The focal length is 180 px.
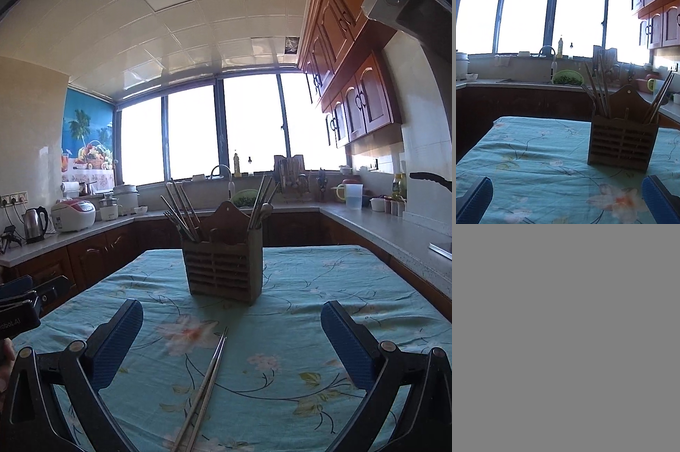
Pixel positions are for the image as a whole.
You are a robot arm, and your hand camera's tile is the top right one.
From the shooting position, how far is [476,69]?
1.840 metres

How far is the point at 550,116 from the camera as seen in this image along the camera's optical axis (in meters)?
1.454

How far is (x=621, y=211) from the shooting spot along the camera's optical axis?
247 mm

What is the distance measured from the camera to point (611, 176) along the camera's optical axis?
34.5cm

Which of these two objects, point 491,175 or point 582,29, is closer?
point 491,175

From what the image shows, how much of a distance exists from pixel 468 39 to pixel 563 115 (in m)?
1.611

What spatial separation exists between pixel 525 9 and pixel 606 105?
204.3 centimetres

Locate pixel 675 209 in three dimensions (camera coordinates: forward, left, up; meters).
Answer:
(0.063, -0.050, -0.044)

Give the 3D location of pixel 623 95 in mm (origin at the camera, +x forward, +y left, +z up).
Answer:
(405, -127, 40)

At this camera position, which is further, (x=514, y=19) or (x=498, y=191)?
(x=514, y=19)

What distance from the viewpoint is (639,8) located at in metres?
1.550

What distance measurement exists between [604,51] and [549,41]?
0.661 m

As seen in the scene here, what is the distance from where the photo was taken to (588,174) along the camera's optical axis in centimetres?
34.9

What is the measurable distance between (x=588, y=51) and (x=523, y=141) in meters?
1.760

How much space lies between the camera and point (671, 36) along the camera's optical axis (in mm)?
1202

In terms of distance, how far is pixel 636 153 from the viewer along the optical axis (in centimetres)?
36.1

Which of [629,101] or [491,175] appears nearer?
[491,175]
